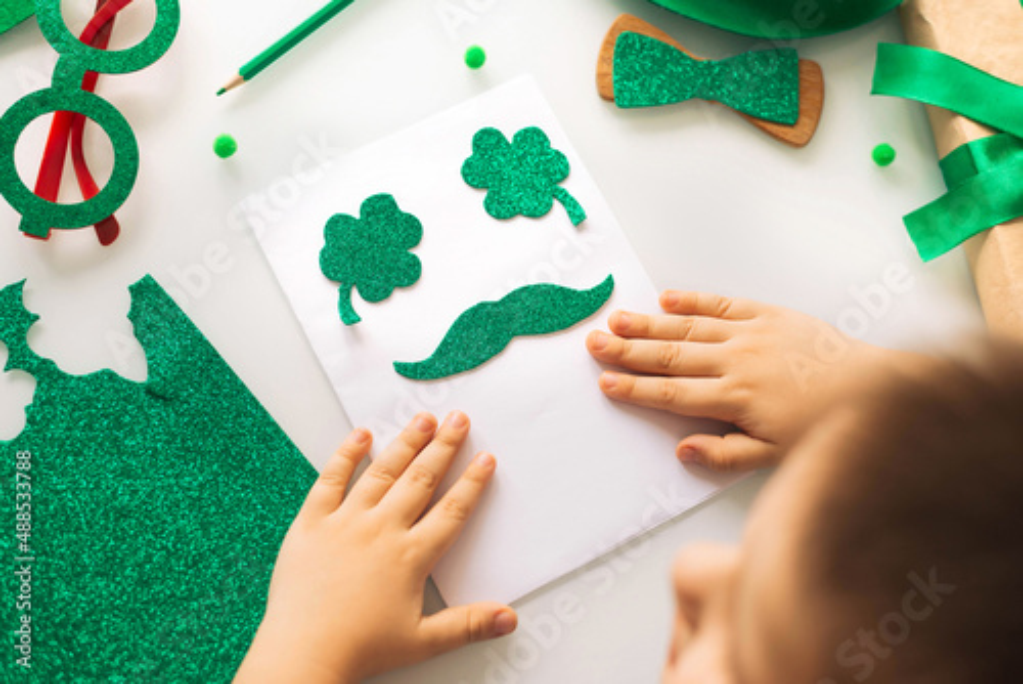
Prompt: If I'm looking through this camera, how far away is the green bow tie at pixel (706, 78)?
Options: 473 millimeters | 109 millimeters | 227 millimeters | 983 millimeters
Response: 473 millimeters

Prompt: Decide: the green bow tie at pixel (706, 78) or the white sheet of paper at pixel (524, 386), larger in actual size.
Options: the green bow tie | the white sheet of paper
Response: the white sheet of paper

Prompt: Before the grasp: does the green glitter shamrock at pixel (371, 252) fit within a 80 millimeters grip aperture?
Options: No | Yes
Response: Yes

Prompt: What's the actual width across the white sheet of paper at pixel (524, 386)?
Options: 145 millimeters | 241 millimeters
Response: 145 millimeters

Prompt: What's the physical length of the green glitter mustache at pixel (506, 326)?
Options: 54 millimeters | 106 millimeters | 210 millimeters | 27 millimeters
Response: 106 millimeters

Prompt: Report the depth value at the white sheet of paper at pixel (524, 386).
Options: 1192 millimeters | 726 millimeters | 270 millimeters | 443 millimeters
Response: 443 millimeters

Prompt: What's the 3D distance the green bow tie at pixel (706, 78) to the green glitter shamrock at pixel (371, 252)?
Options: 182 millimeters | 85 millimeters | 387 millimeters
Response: 182 millimeters

